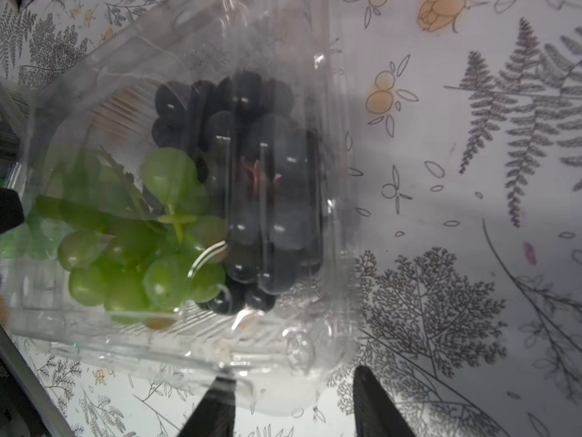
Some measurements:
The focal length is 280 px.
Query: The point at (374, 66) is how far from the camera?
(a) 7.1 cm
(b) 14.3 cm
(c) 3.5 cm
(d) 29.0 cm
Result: b
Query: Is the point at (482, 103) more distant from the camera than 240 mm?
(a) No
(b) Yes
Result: a
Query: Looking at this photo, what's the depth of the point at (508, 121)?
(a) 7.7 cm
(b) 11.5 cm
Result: b
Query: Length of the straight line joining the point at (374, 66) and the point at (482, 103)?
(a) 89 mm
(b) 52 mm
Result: b
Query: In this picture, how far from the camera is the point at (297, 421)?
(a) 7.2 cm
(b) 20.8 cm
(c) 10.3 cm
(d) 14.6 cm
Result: d
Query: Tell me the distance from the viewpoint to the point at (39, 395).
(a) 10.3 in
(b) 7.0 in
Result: a
